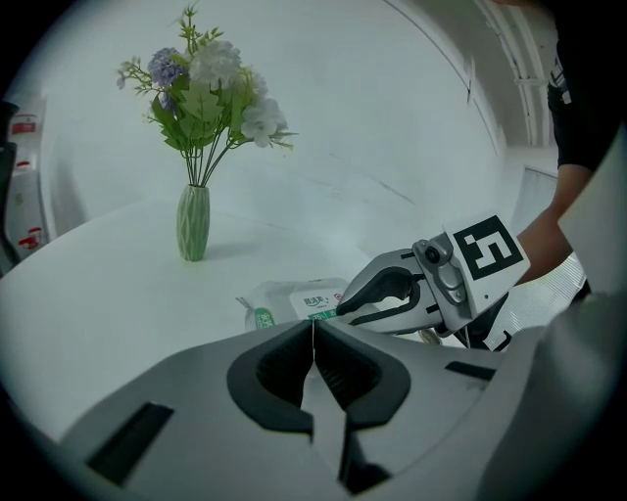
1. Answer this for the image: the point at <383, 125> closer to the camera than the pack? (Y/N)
N.
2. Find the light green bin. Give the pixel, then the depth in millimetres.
Light green bin not found.
